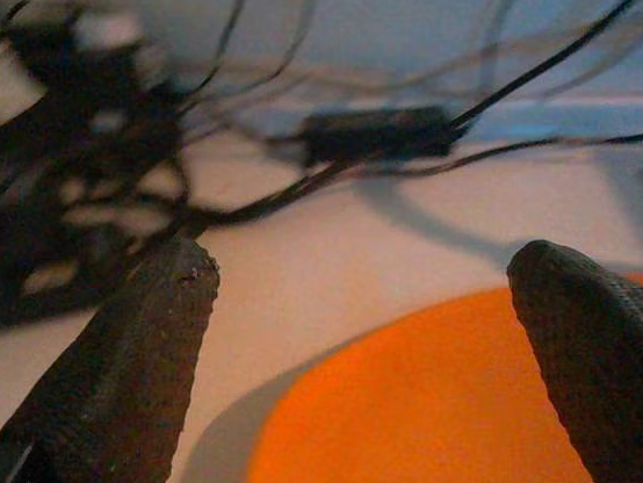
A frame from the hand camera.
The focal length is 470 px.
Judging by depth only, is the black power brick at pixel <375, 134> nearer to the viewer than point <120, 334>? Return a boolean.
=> false
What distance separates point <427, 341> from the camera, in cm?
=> 22.5 cm
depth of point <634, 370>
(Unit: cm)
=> 6.4 cm
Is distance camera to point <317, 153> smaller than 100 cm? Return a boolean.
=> true
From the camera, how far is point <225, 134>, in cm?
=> 46.3 cm
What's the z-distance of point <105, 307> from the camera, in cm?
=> 7.6 cm
